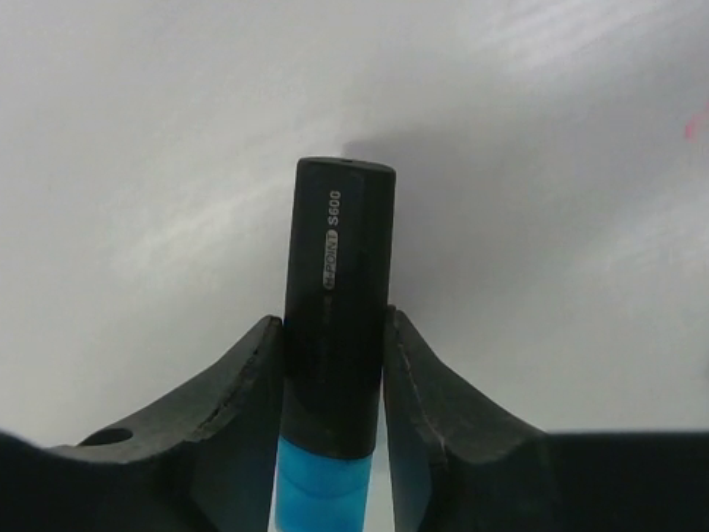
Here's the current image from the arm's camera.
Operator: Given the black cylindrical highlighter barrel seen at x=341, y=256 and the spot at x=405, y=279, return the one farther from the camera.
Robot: spot at x=405, y=279
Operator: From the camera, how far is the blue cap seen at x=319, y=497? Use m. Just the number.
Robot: 0.133
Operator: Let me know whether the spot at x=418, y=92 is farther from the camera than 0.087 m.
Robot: Yep.
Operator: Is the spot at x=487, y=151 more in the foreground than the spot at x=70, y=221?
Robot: Yep.
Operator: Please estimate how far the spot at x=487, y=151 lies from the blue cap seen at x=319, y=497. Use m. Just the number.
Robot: 0.097
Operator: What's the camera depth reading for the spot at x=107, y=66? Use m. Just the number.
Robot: 0.162
